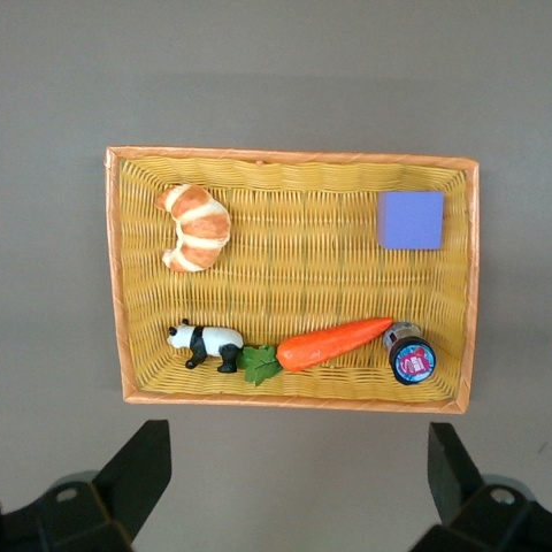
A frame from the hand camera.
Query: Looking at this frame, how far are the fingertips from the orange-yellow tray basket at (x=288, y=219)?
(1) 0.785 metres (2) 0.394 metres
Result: 2
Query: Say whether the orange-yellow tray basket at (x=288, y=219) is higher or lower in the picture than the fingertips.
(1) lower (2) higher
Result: 2
